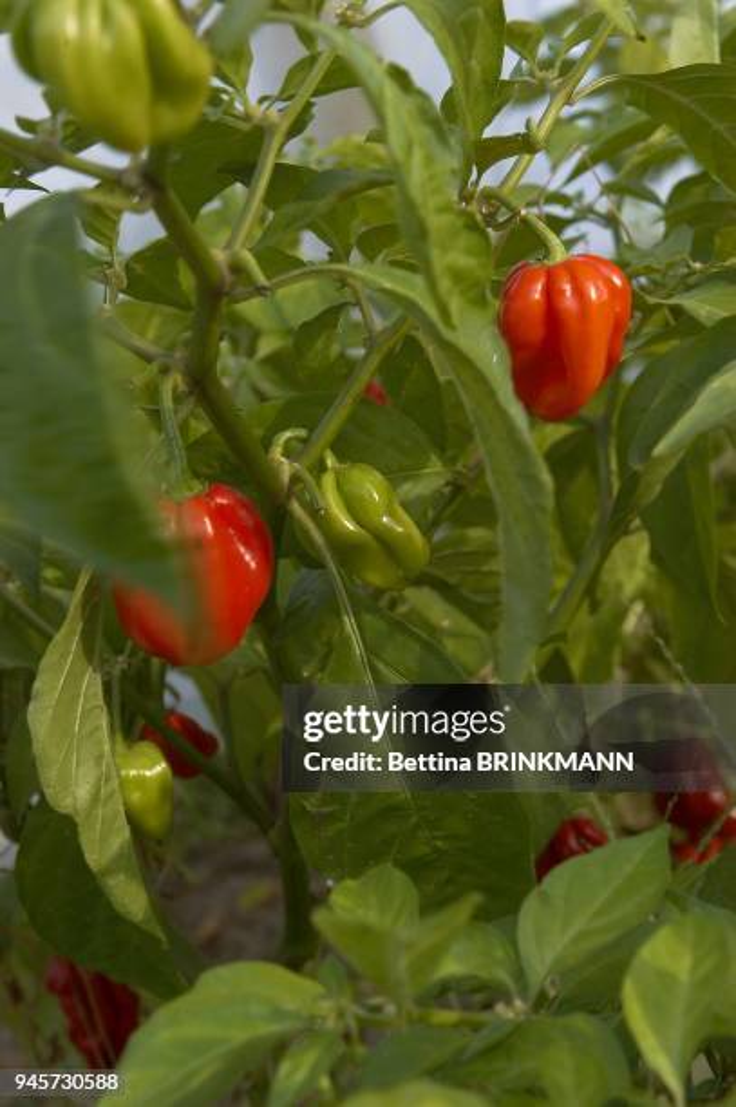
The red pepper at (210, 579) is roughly 4 cm across.
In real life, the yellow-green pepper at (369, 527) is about 4 cm long.
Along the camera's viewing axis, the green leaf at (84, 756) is 59 cm out.
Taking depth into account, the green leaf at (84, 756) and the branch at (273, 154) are 17 cm apart.
